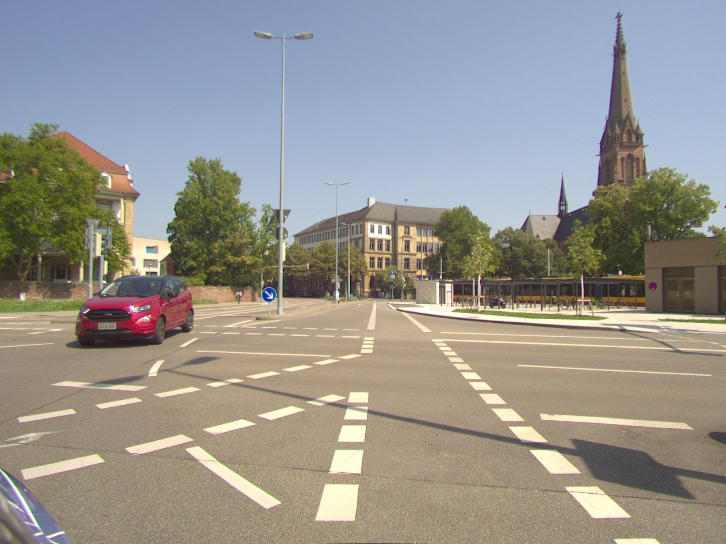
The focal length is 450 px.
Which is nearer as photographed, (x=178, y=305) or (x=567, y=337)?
(x=178, y=305)

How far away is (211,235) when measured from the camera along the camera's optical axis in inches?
2924

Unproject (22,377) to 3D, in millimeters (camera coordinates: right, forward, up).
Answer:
(-5560, 7589, -1680)

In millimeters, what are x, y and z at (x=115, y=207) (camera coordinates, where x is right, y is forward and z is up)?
(-35480, 66017, 9000)

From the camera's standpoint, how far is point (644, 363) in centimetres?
849

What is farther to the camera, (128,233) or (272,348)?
(128,233)

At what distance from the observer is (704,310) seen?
26558mm

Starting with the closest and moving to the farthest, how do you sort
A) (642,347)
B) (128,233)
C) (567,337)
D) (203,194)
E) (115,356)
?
(115,356), (642,347), (567,337), (128,233), (203,194)

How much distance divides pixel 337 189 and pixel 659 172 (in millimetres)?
54364

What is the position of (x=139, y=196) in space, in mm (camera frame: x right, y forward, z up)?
(-32502, 67064, 10730)

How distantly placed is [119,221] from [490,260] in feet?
151

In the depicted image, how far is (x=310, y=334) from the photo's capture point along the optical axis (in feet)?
44.3

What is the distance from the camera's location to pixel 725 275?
2591 centimetres

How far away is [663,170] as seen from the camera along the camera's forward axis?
231ft

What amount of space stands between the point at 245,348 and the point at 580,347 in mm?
7947

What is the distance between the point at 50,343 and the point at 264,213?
209ft

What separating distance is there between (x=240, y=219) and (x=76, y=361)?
223ft

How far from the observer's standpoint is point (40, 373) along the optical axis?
7935mm

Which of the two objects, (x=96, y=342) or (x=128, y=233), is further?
(x=128, y=233)

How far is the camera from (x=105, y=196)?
65.0 metres

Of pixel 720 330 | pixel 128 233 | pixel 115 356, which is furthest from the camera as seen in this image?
pixel 128 233

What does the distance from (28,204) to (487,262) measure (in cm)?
4366

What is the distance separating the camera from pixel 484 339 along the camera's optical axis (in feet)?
40.7
